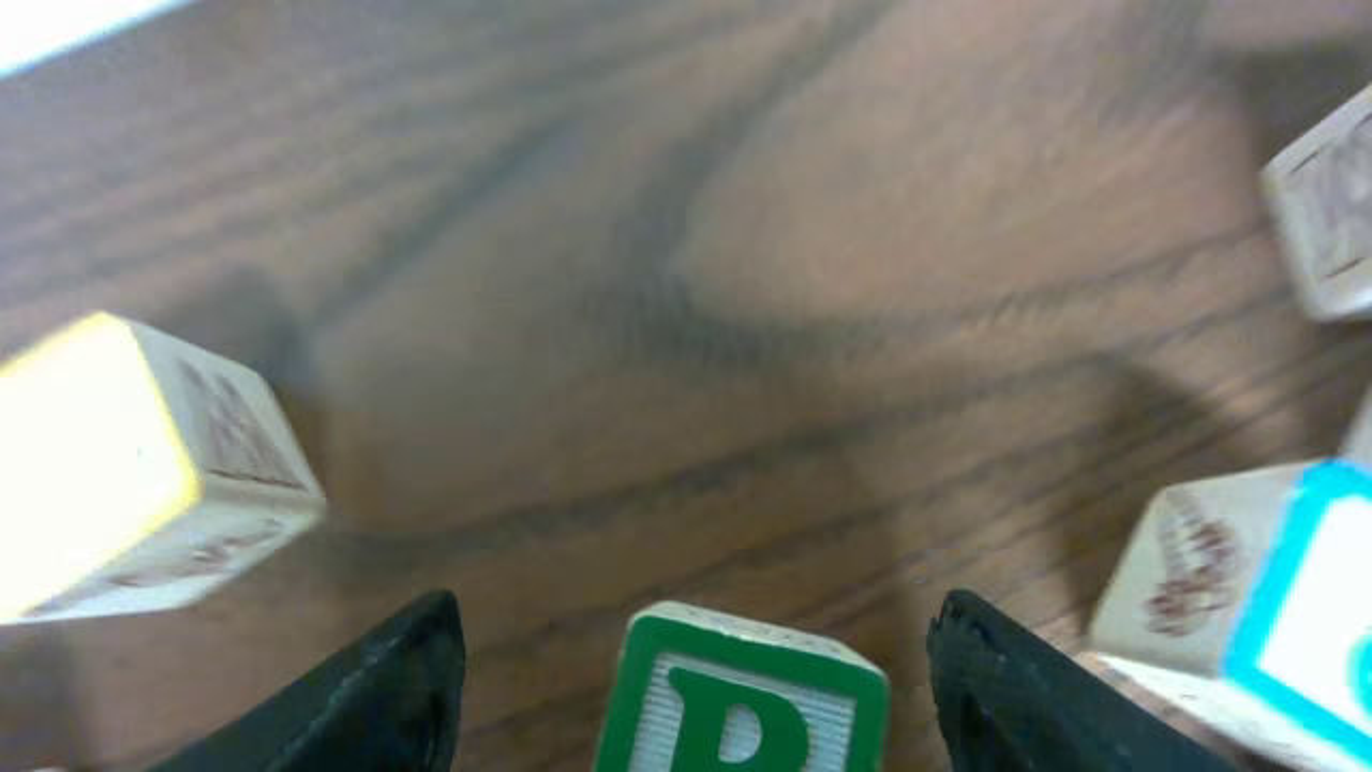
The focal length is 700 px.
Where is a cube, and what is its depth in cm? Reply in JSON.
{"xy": [1317, 174], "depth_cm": 11.2}
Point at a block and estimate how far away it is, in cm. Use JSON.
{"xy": [744, 695], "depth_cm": 7.6}
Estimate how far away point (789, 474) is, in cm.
11.3
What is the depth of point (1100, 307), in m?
0.117
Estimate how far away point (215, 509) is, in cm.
9.1
